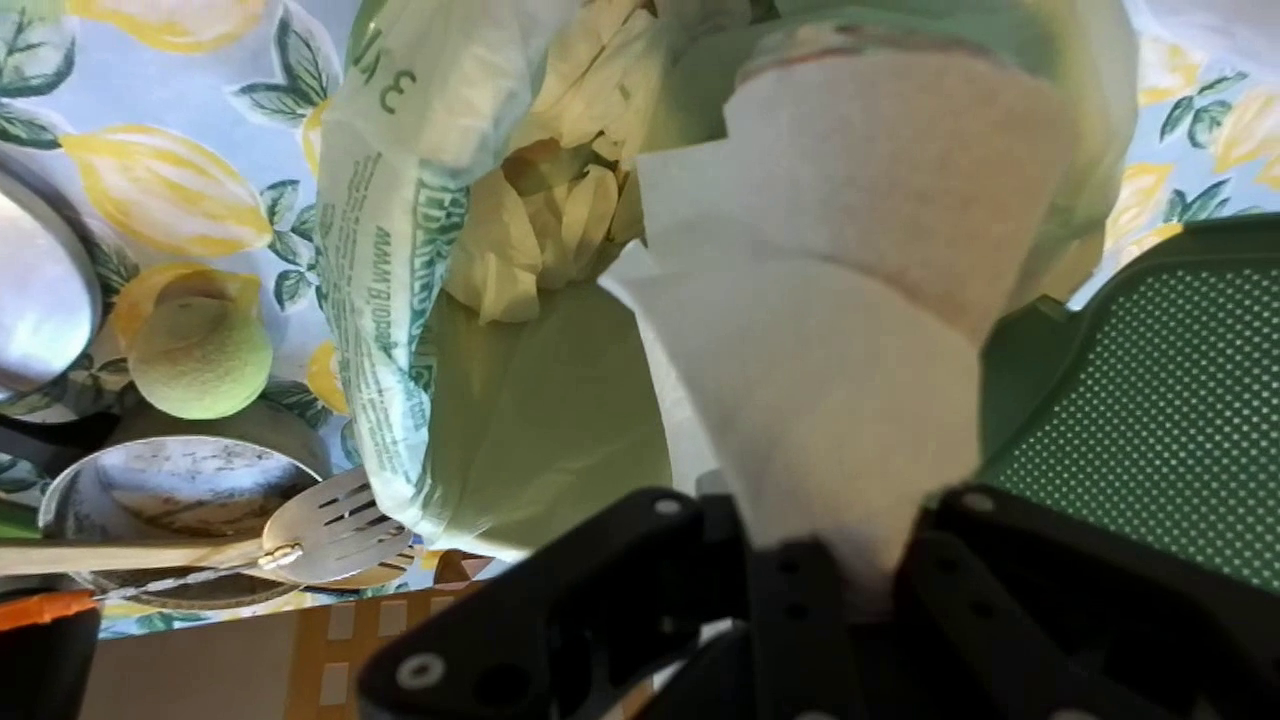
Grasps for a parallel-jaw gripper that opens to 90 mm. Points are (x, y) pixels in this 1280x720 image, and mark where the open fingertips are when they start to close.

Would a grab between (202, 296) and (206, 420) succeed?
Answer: No

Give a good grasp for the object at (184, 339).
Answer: [[112, 325], [290, 371]]

